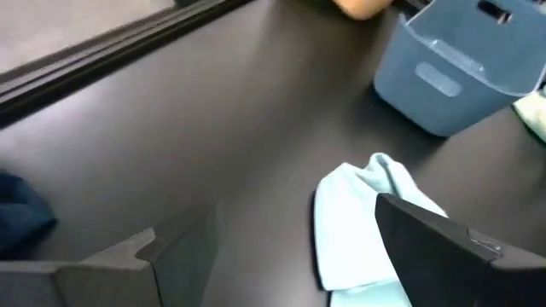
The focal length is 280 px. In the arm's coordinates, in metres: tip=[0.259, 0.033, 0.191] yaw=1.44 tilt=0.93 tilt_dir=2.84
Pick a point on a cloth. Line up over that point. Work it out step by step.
Cloth: at (357, 272)
Going straight down, the gripper lands at: (243, 278)
Gap right in the picture ~ 0.110 m
Gap up in the picture ~ 0.005 m
Picture right, in the arm's axes = (cos(yaw), sin(yaw)) = (cos(1.44), sin(1.44)) = (0.130, 0.991)
Picture up, in the arm's axes = (-sin(yaw), cos(yaw)) = (-0.991, 0.130)
Move = gap right * picture right + gap up * picture up = 0.110 * (0.130, 0.991) + 0.005 * (-0.991, 0.130) = (0.009, 0.110) m
Target = tip + move = (0.259, 0.033) + (0.009, 0.110) = (0.268, 0.143) m
Distance to move = sqrt(0.009**2 + 0.110**2) = 0.110 m
Already lined up (within 0.02 m)? 0.110 >= 0.02, so no
